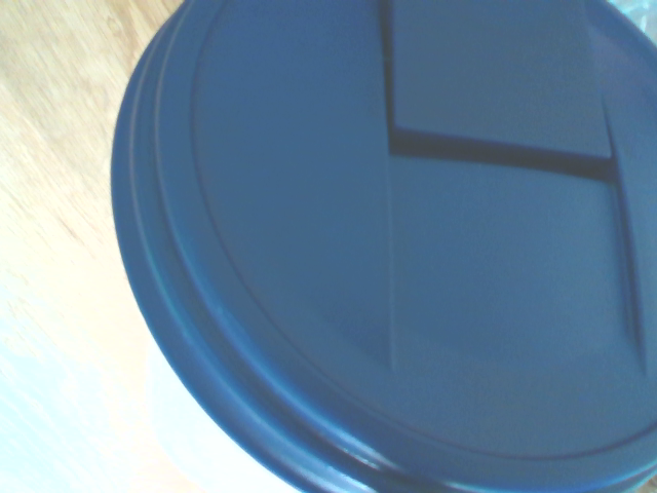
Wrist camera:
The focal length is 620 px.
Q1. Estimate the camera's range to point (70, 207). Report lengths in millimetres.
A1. 355 millimetres or so.

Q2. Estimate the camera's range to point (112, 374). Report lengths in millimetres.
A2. 434 millimetres or so.

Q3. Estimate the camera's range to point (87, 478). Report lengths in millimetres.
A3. 487 millimetres or so.

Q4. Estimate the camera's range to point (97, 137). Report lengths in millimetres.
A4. 336 millimetres or so.

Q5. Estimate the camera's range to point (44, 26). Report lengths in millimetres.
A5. 297 millimetres or so.

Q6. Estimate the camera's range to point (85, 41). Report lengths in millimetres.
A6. 307 millimetres or so.

